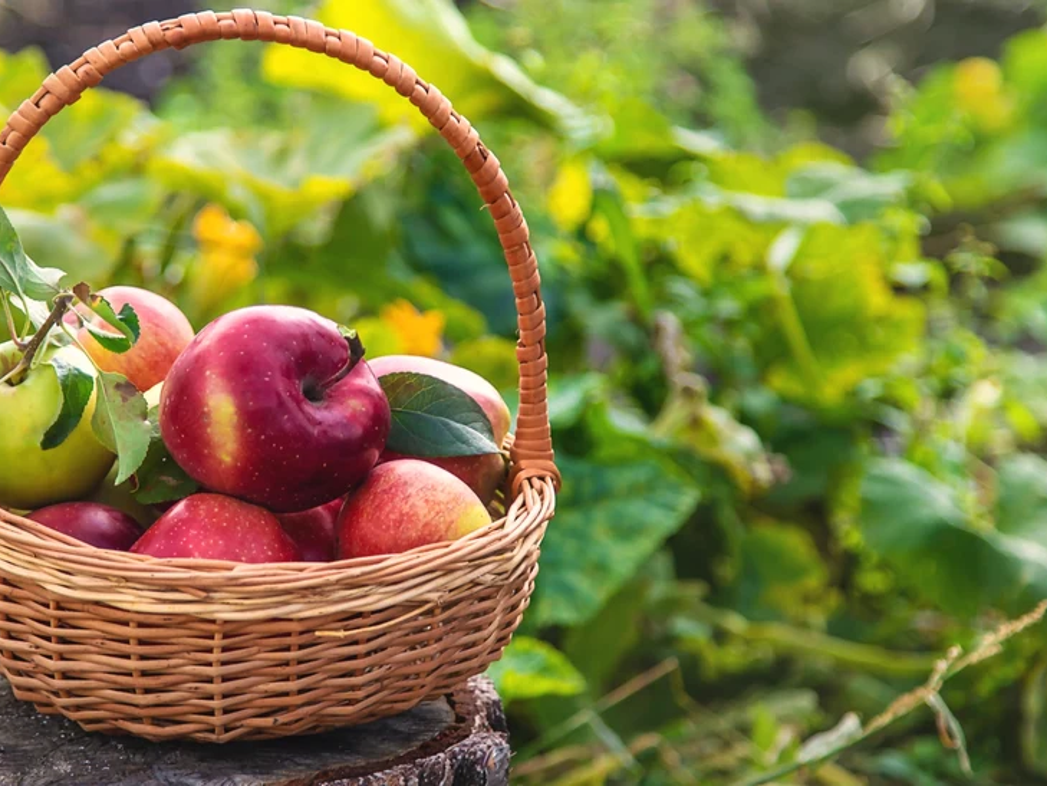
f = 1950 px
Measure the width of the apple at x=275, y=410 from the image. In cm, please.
7.9 cm

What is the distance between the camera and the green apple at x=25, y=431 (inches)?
27.1 in

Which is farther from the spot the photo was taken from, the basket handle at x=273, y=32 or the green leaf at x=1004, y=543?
The green leaf

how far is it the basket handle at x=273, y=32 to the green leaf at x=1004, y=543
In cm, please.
65.2 cm

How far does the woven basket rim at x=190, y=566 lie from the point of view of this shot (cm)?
63.8 cm

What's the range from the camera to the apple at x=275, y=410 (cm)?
66.5 cm

